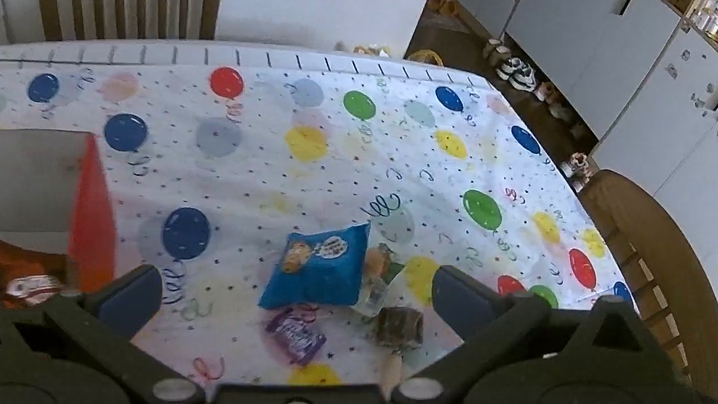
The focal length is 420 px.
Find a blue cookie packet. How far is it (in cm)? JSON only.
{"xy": [319, 269], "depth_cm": 27.4}
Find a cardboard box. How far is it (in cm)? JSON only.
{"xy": [32, 187], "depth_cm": 24.7}
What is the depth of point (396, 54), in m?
1.363
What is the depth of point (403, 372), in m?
0.276
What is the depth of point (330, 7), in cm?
117.4
